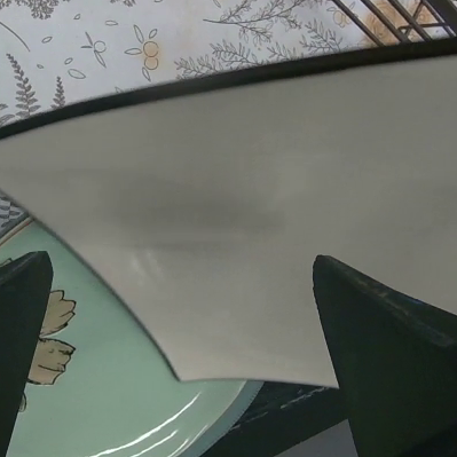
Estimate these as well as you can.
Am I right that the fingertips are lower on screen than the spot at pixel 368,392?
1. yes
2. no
2
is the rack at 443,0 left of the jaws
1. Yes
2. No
2
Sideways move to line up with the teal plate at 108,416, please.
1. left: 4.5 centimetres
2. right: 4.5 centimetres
1
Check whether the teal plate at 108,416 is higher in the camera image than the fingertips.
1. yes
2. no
2
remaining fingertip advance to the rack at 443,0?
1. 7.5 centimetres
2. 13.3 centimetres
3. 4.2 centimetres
2
